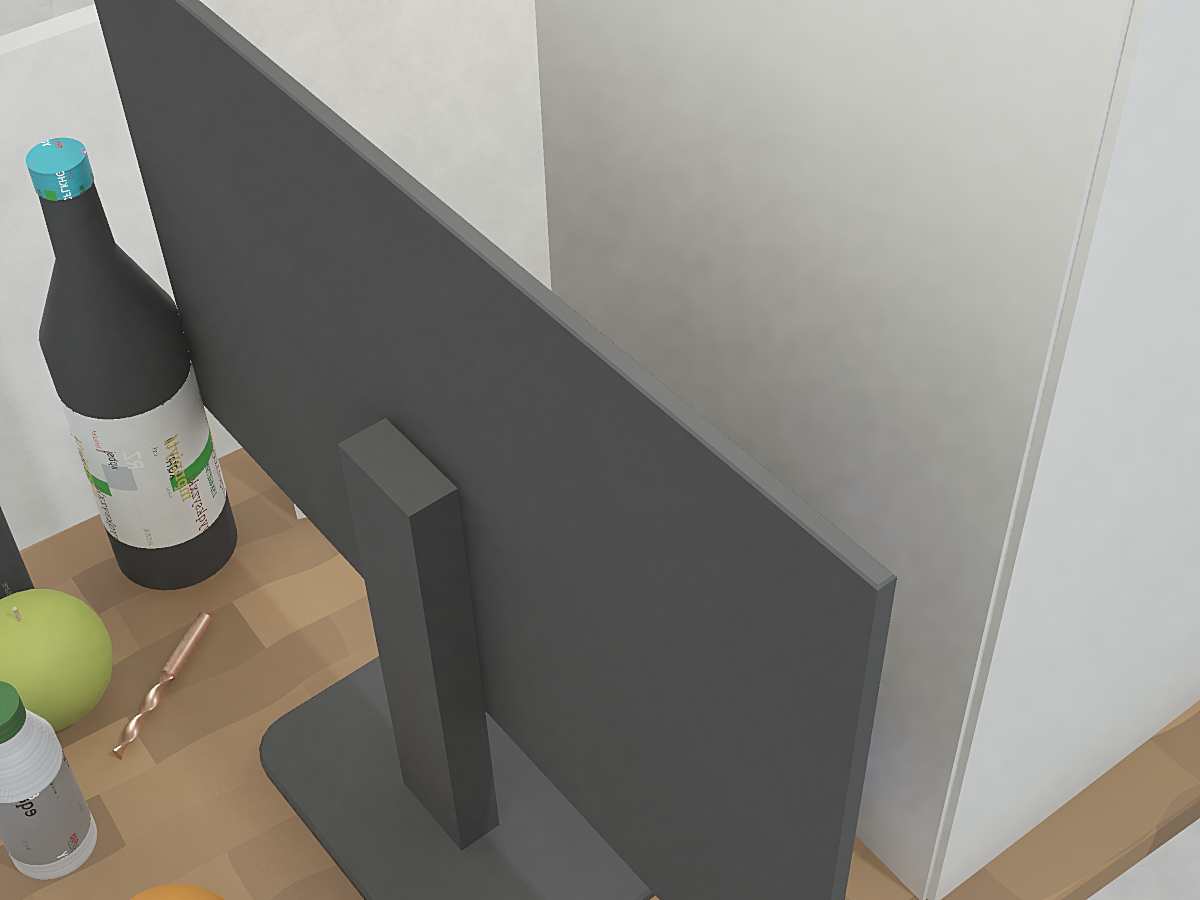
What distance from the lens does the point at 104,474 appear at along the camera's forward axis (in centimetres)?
98.1

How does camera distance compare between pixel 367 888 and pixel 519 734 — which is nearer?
pixel 519 734

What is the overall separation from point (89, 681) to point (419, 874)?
0.712 feet

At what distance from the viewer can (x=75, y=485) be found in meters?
1.315

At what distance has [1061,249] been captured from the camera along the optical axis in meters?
0.579

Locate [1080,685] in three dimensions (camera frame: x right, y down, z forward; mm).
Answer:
(234, 115, 833)

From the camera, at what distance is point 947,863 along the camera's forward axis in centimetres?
86.8

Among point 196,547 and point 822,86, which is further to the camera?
point 196,547

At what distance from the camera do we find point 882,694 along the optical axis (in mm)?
827

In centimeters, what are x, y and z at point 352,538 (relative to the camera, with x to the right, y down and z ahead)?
(-12.9, 4.6, 89.1)

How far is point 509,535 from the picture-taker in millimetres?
709

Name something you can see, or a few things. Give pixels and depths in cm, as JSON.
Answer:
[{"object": "bottle", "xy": [127, 388], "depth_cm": 93.1}]

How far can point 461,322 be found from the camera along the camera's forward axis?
643 millimetres

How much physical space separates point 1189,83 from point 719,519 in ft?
0.675

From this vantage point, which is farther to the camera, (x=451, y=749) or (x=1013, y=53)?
(x=451, y=749)

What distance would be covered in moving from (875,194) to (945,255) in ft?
0.126

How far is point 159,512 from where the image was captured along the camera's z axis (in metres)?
1.002

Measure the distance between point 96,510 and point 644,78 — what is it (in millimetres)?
757
